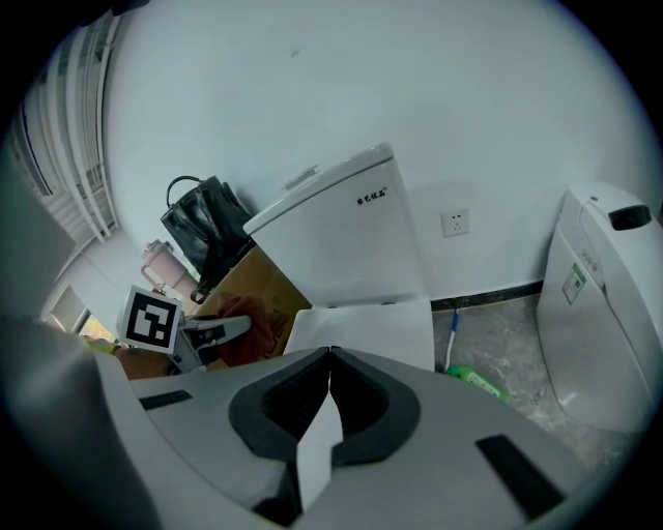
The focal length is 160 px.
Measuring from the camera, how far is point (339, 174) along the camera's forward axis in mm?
209

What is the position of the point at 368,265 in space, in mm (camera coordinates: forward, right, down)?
(310, 72, -7)

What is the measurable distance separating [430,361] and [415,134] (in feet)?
1.570

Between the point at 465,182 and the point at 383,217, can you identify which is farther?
the point at 465,182

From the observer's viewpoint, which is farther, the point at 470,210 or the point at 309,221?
the point at 470,210

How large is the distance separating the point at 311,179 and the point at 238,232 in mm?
354

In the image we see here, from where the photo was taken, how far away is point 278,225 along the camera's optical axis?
30.7cm

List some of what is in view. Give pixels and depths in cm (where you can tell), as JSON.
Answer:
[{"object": "green bottle", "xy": [476, 381]}, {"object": "blue-handled brush", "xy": [455, 321], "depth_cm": 56.6}]

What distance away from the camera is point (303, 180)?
260mm

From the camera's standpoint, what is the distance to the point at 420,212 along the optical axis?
402 millimetres

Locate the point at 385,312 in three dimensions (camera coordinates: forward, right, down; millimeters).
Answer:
(316, 113, 91)

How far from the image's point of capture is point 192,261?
421 mm

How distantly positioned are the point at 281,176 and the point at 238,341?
0.465 m

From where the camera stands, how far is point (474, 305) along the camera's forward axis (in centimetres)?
55.4

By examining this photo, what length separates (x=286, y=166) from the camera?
0.412m

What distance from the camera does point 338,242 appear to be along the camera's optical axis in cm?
29.4

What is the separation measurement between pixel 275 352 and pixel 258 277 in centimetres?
25.4

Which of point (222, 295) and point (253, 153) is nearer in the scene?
point (222, 295)
